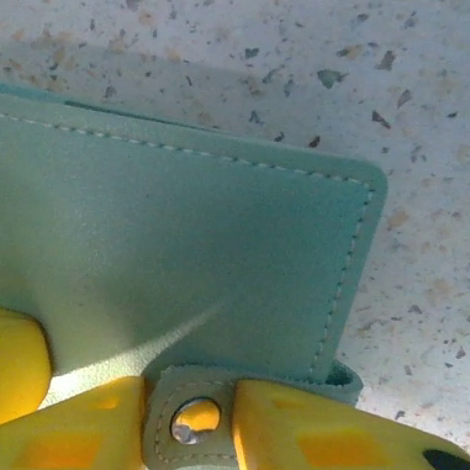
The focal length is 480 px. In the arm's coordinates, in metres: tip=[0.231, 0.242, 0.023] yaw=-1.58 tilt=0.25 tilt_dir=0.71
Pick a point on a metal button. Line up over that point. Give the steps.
Metal button: at (199, 415)
Going straight down, the gripper lands at: (195, 401)
Offset right in the image ≈ 0.002 m
Offset up in the image ≈ 0.001 m
Image right, in the arm's axes = (cos(yaw), sin(yaw)) = (cos(-1.58), sin(-1.58)) = (-0.009, -1.000)
Image up, in the arm's axes = (-sin(yaw), cos(yaw)) = (1.000, -0.009)
Move = offset right · image right + offset up · image up = 0.002 · (-0.009, -1.000) + 0.001 · (1.000, -0.009) = (0.001, -0.002) m
Goal = tip + move = (0.231, 0.242) + (0.001, -0.002) = (0.232, 0.240) m
Distance to move = √(0.001² + (-0.002)²) = 0.002 m
Lined up before moving (within 0.02 m)? 0.002 < 0.02, so yes
